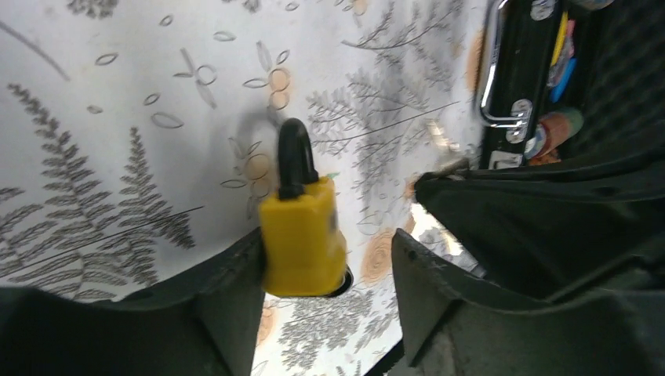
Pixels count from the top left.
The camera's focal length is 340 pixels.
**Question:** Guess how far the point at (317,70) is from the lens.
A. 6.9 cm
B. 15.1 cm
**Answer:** B

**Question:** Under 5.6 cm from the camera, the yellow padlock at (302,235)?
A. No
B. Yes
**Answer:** A

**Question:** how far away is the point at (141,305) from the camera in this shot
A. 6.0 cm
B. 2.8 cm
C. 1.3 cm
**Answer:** A

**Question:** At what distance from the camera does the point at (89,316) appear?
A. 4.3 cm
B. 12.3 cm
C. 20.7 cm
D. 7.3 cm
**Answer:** A

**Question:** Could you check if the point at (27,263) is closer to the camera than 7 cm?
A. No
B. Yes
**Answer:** A

